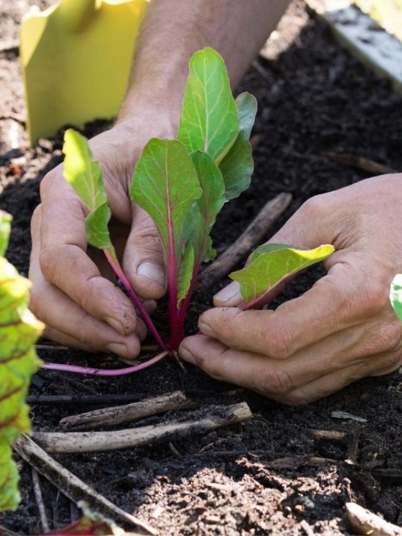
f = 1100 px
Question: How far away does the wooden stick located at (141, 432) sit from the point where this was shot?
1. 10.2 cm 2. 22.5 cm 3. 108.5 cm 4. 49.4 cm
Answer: 4

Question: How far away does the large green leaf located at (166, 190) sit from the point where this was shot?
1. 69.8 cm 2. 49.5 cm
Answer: 2

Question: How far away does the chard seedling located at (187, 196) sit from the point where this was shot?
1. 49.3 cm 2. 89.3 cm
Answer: 1

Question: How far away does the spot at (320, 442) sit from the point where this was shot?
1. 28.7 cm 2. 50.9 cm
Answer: 2

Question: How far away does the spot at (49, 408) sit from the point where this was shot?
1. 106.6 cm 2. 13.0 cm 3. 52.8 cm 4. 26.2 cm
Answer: 3

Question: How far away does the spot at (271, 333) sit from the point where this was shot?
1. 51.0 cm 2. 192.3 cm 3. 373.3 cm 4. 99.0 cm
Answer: 1

